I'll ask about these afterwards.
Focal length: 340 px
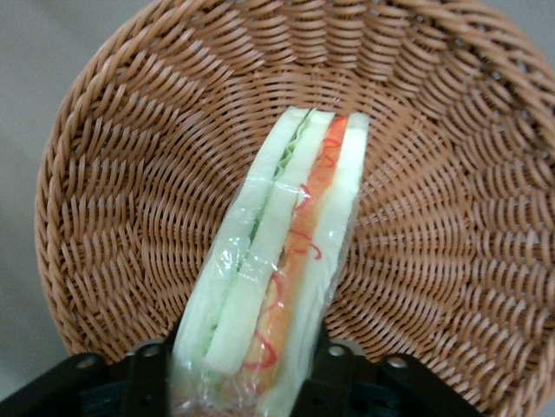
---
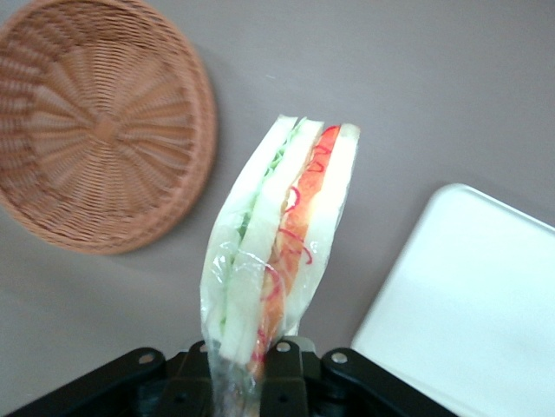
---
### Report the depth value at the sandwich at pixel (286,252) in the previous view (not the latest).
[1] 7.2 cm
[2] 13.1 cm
2

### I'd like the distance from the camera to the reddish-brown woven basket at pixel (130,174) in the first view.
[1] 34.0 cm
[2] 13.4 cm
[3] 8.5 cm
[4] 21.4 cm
4

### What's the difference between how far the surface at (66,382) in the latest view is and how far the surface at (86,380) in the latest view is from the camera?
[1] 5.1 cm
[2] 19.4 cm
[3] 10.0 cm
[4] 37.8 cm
4

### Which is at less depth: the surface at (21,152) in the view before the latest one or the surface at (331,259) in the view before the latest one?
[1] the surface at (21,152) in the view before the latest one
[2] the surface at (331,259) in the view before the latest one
2

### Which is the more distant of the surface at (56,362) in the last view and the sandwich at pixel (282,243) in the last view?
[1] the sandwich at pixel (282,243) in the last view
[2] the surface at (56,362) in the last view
2

